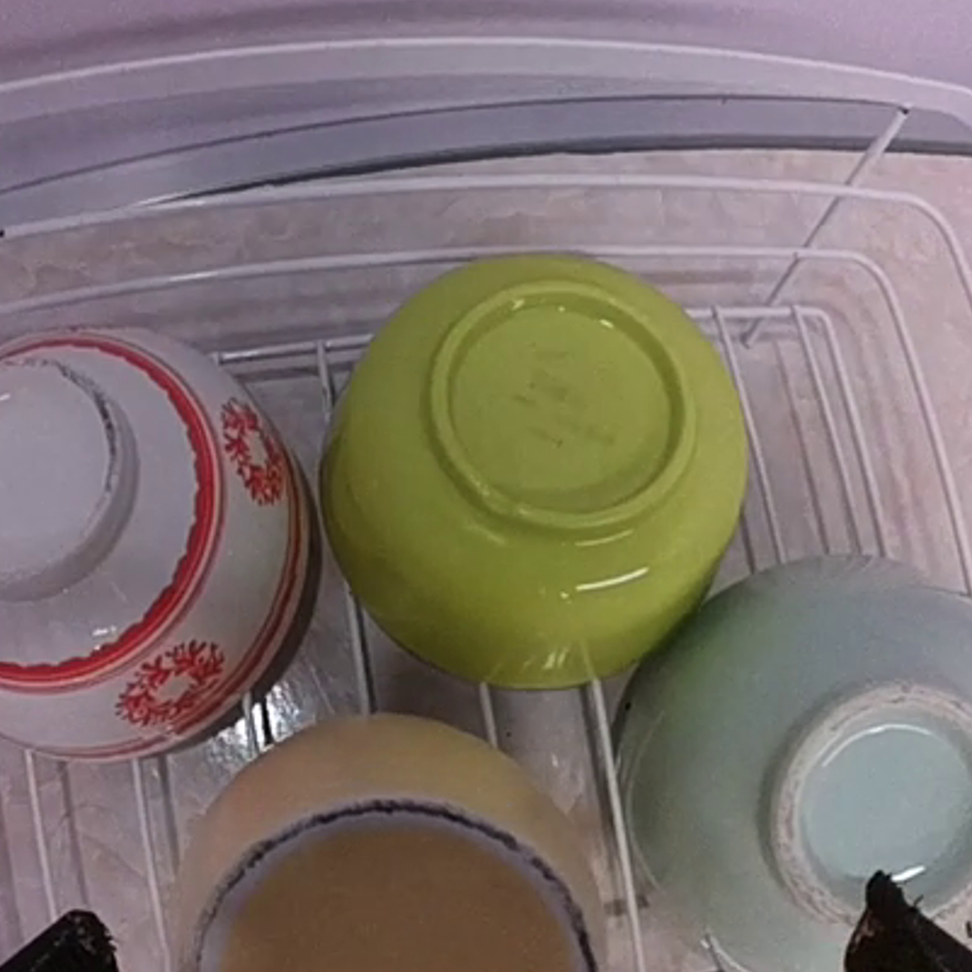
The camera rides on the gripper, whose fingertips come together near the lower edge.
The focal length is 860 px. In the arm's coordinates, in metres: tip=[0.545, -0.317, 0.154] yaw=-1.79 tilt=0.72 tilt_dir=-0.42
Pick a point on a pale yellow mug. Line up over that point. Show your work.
Pale yellow mug: pixel (389, 922)
Spot straight below the gripper: (471, 948)
Error right in the picture ≈ -0.010 m
Error up in the picture ≈ 0.004 m
Picture right, in the arm's axes = (cos(yaw), sin(yaw)) = (cos(-1.79), sin(-1.79)) = (-0.217, -0.976)
Picture up, in the arm's axes = (-sin(yaw), cos(yaw)) = (0.976, -0.217)
Move = error right × picture right + error up × picture up = -0.010 × (-0.217, -0.976) + 0.004 × (0.976, -0.217) = (0.006, 0.009) m
Goal = tip + move = (0.545, -0.317) + (0.006, 0.009) = (0.551, -0.308) m
Length of the move = √(0.006² + 0.009²) = 0.011 m
Lined up before the move (within 0.02 m)? 0.011 < 0.02, so yes
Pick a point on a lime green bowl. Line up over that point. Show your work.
Lime green bowl: pixel (534, 464)
Spot straight below the gripper: (471, 948)
Error right in the picture ≈ 0.024 m
Error up in the picture ≈ 0.084 m
Picture right, in the arm's axes = (cos(yaw), sin(yaw)) = (cos(-1.79), sin(-1.79)) = (-0.217, -0.976)
Picture up, in the arm's axes = (-sin(yaw), cos(yaw)) = (0.976, -0.217)
Move = error right × picture right + error up × picture up = 0.024 × (-0.217, -0.976) + 0.084 × (0.976, -0.217) = (0.077, -0.042) m
Goal = tip + move = (0.545, -0.317) + (0.077, -0.042) = (0.622, -0.359) m
Length of the move = √(0.077² + (-0.042)²) = 0.088 m
Lined up before the move (within 0.02 m)? 0.088 ≥ 0.02, so no
